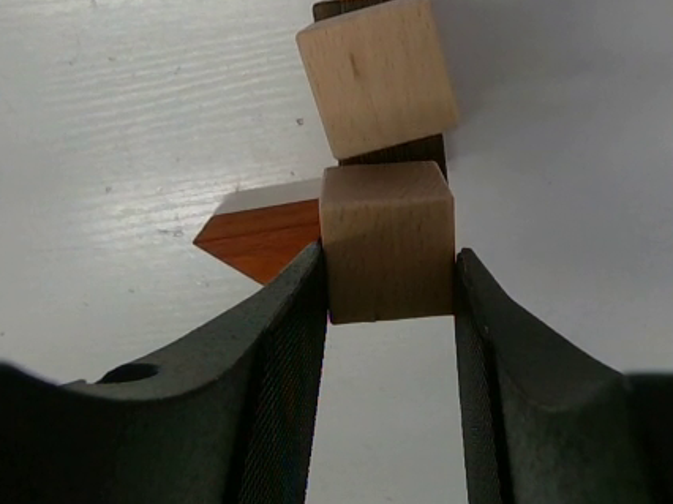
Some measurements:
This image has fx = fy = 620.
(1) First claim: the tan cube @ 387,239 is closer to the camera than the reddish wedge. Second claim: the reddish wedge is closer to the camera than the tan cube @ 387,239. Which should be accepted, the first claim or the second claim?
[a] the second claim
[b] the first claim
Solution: [b]
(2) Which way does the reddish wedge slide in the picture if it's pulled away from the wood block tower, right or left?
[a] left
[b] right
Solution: [a]
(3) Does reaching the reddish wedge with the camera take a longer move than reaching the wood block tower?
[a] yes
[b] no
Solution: [a]
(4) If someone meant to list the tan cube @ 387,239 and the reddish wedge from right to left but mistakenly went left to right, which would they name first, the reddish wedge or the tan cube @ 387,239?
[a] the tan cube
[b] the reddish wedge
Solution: [b]
